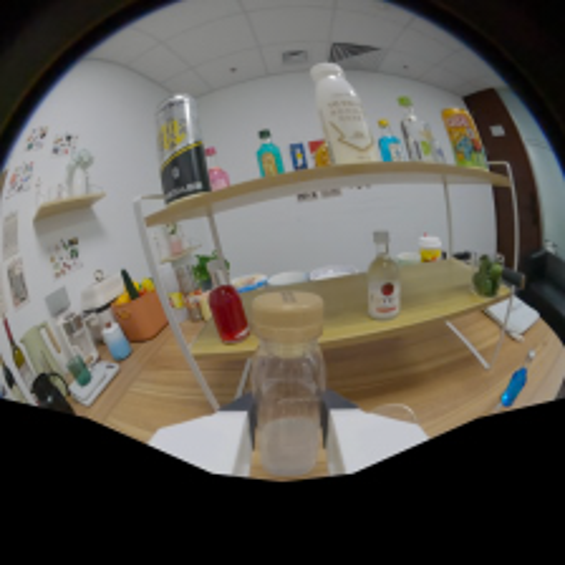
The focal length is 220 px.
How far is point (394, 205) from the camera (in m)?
1.829
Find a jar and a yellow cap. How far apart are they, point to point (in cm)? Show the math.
Jar: pixel (286, 366), depth ≈ 9.6 cm
Yellow cap: pixel (286, 316), depth ≈ 9.1 cm
Gap across the image ≈ 2.5 cm
Depth gap = 9.6 - 9.1 = 0.5 cm
Straight-line distance = sqrt(gap across the image^2 + depth gap^2) = sqrt(2.5^2 + 0.5^2) = 2.5 cm
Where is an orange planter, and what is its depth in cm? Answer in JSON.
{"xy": [142, 319], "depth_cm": 60.5}
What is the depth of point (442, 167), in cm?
15.0
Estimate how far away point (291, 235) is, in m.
2.013
